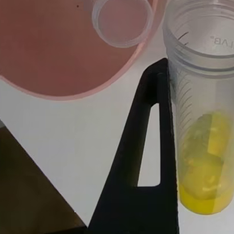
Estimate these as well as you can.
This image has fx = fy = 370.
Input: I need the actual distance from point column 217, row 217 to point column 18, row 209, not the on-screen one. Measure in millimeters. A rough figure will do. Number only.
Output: 1404
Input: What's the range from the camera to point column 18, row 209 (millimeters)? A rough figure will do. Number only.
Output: 1599
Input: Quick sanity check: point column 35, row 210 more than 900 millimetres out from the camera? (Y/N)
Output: Y
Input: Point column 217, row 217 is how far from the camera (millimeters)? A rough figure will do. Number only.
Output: 305
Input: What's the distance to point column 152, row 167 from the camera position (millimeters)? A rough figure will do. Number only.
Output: 321
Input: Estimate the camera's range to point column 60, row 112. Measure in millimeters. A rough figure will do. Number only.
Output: 349
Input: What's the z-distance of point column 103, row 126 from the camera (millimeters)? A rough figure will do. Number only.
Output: 332
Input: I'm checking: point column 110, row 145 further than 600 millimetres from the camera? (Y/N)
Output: N
